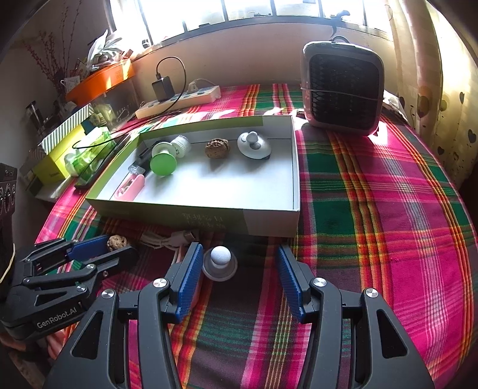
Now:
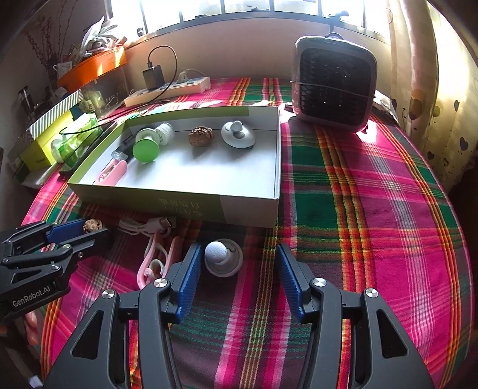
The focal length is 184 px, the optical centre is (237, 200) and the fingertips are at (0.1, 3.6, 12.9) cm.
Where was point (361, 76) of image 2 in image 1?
[369, 79]
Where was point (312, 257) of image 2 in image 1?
[332, 264]
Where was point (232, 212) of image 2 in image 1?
[255, 225]
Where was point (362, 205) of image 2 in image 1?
[378, 209]
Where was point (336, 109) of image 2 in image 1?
[347, 114]
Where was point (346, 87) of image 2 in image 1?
[355, 91]
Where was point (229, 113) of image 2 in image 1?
[243, 124]
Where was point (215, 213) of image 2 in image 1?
[238, 226]
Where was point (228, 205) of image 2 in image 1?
[250, 218]
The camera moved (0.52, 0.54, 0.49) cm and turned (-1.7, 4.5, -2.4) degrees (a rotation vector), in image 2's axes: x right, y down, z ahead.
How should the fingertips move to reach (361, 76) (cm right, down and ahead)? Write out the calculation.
In image 1: (369, 79)
Lens distortion: too large to triangulate
Estimated depth ≈ 14.6 cm
Right of the camera ≈ 15.1 cm
Down from the camera ≈ -15.1 cm
Offset = (right, down, depth) - fingertips = (15.1, -15.1, 14.6) - (0.1, 3.6, 12.9) = (15.0, -18.7, 1.7) cm
If I closed now, would that point be between the fingertips? no
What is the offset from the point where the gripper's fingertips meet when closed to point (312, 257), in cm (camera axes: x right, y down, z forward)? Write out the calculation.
In image 1: (332, 264)
Lens distortion: too large to triangulate
Estimated depth ≈ 12.0 cm
Right of the camera ≈ 5.4 cm
Down from the camera ≈ 4.1 cm
Offset = (right, down, depth) - fingertips = (5.4, 4.1, 12.0) - (0.1, 3.6, 12.9) = (5.3, 0.5, -0.9) cm
If I closed now, would that point be between the fingertips? no
